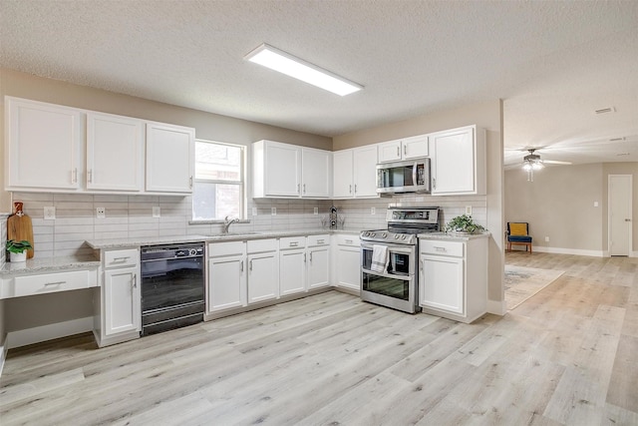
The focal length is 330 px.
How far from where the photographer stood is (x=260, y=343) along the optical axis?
3000 mm

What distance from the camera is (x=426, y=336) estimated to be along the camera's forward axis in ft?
10.3

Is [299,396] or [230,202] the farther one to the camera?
[230,202]

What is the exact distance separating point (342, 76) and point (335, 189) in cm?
232

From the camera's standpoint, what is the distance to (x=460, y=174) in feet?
12.4

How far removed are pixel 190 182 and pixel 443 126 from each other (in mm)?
3189

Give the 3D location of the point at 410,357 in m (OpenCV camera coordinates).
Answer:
(0.76, 1.20, 2.71)

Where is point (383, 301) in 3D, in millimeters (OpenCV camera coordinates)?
(797, 1099, 4047)

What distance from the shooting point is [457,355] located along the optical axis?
2742 mm

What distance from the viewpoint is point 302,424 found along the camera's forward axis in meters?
1.88

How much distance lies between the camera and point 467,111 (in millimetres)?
3977

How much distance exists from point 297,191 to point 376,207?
4.05 ft

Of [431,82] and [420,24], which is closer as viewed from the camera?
[420,24]

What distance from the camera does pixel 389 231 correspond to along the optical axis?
4.29 metres

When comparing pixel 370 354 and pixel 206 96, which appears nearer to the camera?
pixel 370 354

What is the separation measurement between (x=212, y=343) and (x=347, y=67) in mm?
2782

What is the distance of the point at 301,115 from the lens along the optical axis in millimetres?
4336

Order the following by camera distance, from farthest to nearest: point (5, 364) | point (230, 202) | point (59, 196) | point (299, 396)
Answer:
point (230, 202) → point (59, 196) → point (5, 364) → point (299, 396)

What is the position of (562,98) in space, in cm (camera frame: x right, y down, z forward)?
(275, -130, 369)

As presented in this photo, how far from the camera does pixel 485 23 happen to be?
87.0 inches

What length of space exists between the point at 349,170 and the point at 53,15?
3680 mm

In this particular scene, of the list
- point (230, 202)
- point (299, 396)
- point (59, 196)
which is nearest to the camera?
point (299, 396)

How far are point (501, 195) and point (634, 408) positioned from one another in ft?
7.23
